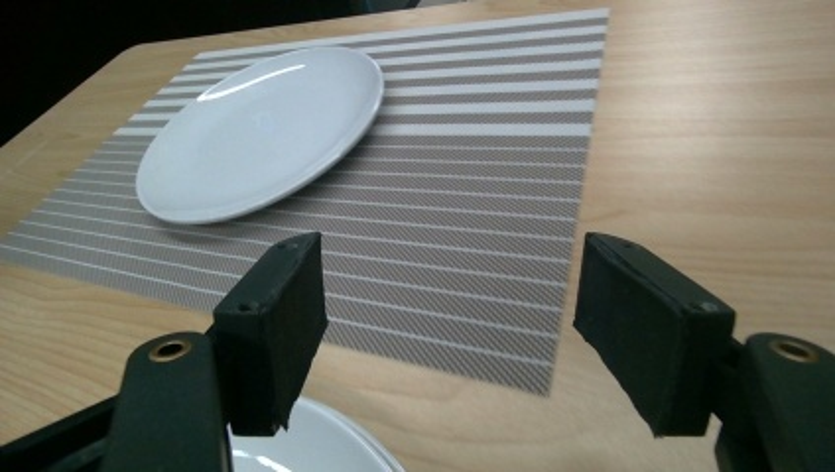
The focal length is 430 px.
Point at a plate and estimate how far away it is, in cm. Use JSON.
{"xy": [268, 128], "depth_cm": 35.0}
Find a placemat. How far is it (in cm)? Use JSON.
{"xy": [442, 211], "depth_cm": 24.0}
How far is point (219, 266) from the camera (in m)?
0.262
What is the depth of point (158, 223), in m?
0.310
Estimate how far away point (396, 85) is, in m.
0.339
